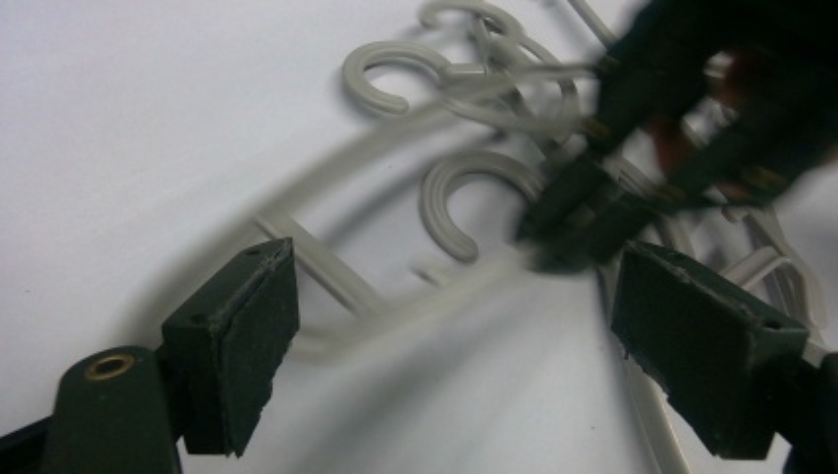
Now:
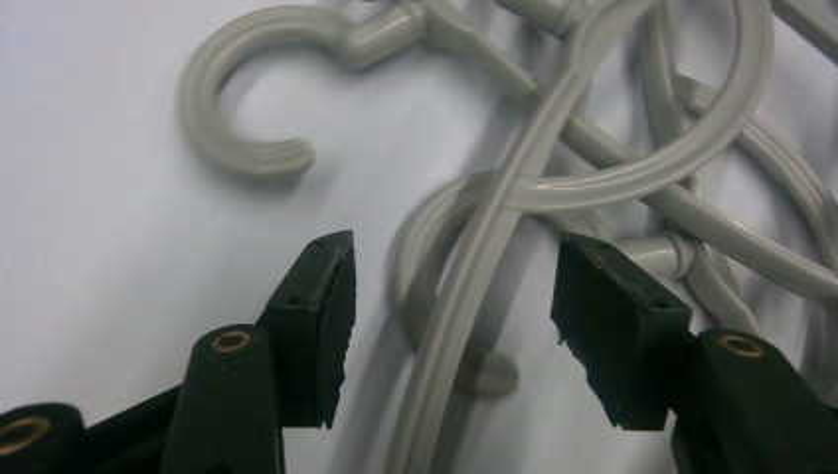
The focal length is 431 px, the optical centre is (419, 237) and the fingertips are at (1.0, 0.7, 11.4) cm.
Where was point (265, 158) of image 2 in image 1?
[383, 99]
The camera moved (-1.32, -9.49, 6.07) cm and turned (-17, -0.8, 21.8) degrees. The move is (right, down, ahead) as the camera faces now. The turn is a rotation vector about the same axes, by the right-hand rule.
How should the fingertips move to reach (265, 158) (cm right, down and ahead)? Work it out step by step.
In image 1: (383, 99)
Lens distortion: small
Without the rotation = (383, 99) rotated by (17, 0.8, -21.8) degrees = (302, -30)
Shift in y = -30 − 158 = -188 px
Pixels from centre = -30 − 237 = -267 px
Depth = (focal length × move down − pixels from centre × move ahead) / shift = (431 × (-9.49) − (-267) × 6.07) / (-188) = (-4090.19 − (-1620.69)) / (-188) = -2469.5 / (-188) = 13.1 cm
Right of the camera = (x − centre x) × depth / focal length = (265 − 419) × 13.1 / 431 = -4.7 cm
Down from the camera = (y − centre y) × depth / focal length = (158 − 237) × 13.1 / 431 = -2.4 cm
From the fingertips = (right, down, depth) − fingertips = (-4.7, -2.4, 13.1) − (1.0, 0.7, 11.4) = (-5.7, -3.1, 1.7) cm
Is that point where the fingertips would close? no
